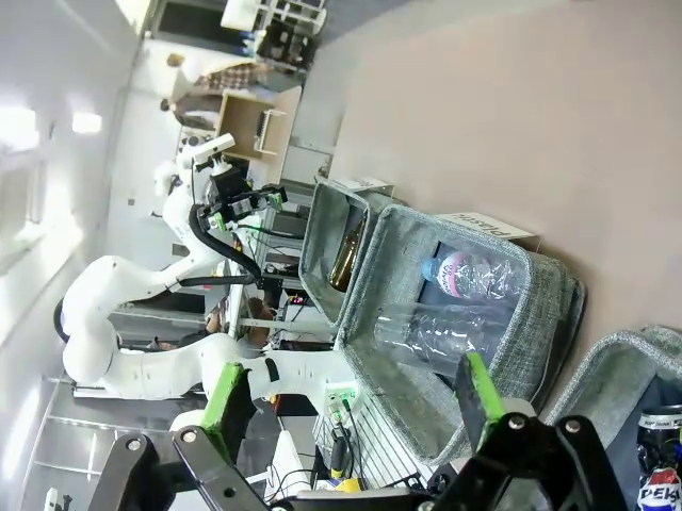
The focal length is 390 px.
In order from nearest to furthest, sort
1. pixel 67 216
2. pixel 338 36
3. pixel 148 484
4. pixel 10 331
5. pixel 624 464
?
pixel 148 484
pixel 624 464
pixel 10 331
pixel 67 216
pixel 338 36

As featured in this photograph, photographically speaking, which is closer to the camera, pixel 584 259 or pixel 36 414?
pixel 584 259

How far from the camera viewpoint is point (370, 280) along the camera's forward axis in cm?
56.0

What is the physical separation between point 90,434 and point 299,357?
133.69 inches

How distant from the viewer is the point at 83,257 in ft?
12.393

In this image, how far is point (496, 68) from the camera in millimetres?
460

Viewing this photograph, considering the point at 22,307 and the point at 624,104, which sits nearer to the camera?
the point at 624,104

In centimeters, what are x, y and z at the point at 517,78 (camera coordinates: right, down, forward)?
(22.6, -23.8, 42.4)

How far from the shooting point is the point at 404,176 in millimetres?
654

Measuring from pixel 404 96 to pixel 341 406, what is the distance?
0.754m

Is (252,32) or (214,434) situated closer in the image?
(214,434)

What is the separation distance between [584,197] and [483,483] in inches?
13.86

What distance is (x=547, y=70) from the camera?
0.377 metres

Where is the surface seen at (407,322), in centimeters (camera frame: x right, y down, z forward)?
(9.7, 8.8, 56.0)

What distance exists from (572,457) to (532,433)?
0.015m

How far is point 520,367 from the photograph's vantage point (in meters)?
0.299

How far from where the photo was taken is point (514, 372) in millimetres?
298

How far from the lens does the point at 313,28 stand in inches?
169.10

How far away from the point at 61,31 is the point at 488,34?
3.250 metres

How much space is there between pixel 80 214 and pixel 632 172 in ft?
14.709

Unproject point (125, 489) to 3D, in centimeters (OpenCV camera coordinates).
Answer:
(-5.4, 5.7, 7.4)

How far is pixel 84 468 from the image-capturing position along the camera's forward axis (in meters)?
2.617

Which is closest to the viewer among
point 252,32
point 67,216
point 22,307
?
point 22,307
